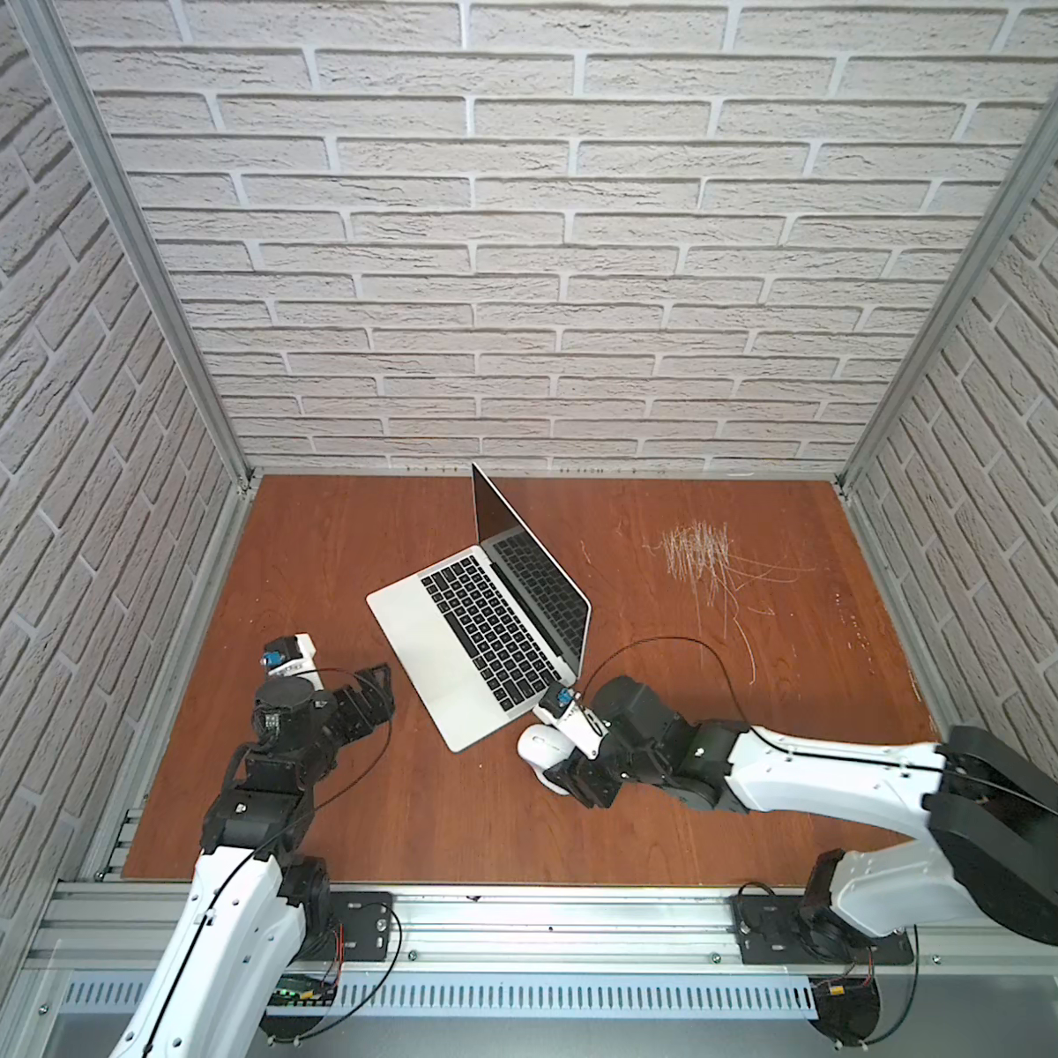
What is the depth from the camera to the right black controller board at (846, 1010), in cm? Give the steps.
Edges: (813, 1010), (880, 1010)
Real span ≈ 7.4 cm
Apparent span = 880 − 813 = 67 px
Focal length ≈ 640 px
Distance from the camera = focal length × real span ÷ apparent span = 640 × 7.4 ÷ 67 = 70.7 cm
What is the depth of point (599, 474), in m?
1.268
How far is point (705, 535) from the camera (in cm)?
114.8
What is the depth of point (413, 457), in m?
1.244
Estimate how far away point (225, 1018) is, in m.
0.535
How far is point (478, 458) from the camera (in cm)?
124.2
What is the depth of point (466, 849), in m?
0.815
